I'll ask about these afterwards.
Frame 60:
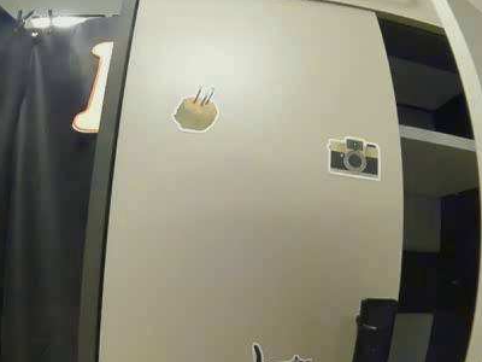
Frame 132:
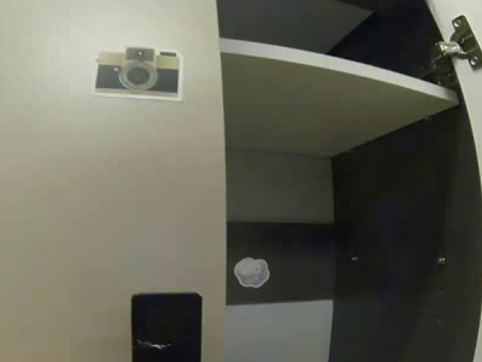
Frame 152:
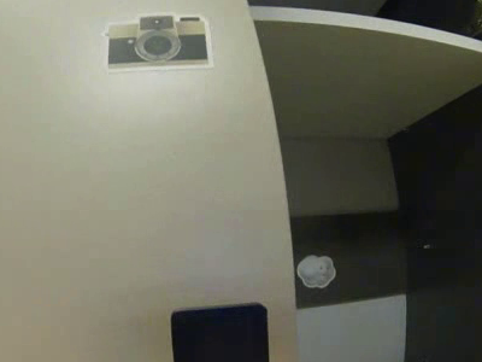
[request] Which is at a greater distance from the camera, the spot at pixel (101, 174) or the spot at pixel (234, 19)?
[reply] The spot at pixel (234, 19)
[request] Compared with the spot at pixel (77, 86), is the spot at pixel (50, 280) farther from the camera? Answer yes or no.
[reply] No
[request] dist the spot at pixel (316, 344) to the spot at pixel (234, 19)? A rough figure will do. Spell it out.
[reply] Thirty-nine centimetres
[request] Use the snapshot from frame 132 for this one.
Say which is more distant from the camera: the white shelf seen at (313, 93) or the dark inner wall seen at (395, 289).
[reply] The dark inner wall
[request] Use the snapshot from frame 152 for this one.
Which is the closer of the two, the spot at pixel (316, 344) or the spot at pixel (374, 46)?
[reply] The spot at pixel (374, 46)
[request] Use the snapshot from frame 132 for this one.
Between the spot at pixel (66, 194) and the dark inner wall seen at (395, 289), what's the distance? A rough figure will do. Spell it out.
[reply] Thirty-four centimetres
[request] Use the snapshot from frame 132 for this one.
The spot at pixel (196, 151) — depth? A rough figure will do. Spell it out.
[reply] Nineteen centimetres
